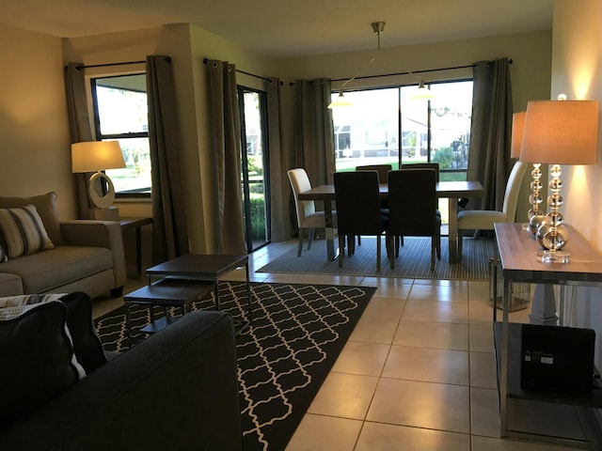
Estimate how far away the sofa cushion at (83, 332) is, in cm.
131.8
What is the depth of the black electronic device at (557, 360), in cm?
200.8
